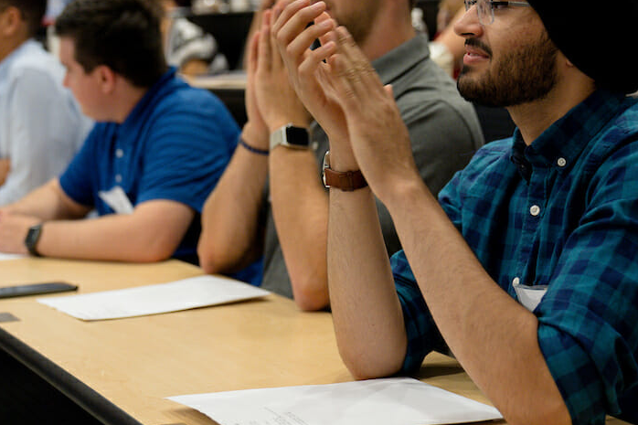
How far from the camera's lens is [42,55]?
291 centimetres

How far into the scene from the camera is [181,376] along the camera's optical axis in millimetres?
1279

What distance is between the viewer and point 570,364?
94cm

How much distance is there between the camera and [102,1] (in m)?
2.36

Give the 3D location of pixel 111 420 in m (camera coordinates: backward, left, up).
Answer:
(-1.14, 0.24, -0.24)

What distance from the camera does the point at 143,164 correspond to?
2.30m

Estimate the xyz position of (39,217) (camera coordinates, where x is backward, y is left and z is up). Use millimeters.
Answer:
(-2502, 719, -13)

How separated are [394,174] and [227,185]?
873 millimetres

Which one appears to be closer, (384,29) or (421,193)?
(421,193)

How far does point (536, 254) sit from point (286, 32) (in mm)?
466

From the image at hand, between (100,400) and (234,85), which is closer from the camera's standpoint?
(100,400)

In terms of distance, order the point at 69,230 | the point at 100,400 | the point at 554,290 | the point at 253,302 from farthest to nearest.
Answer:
the point at 69,230 > the point at 253,302 > the point at 100,400 > the point at 554,290

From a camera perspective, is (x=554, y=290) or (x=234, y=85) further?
(x=234, y=85)

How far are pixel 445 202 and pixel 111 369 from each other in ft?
1.70

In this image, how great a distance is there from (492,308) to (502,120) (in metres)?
1.14

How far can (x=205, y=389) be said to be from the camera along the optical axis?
1219 millimetres

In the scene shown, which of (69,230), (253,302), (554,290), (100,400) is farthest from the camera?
(69,230)

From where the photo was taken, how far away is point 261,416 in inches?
41.9

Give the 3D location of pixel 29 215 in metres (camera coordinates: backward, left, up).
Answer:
(-2.50, 0.74, -0.01)

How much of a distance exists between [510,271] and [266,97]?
0.73m

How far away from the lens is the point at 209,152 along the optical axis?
2.21 meters

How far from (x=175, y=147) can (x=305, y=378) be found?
1.04 m

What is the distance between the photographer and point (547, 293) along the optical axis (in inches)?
39.5
